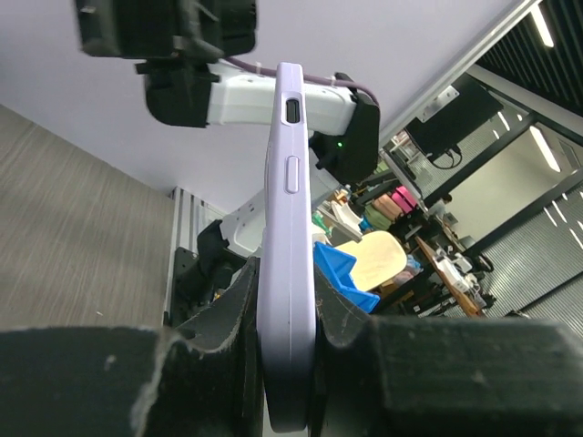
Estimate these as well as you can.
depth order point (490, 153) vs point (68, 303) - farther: Point (490, 153)
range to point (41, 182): 57cm
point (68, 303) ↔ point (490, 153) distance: 491cm
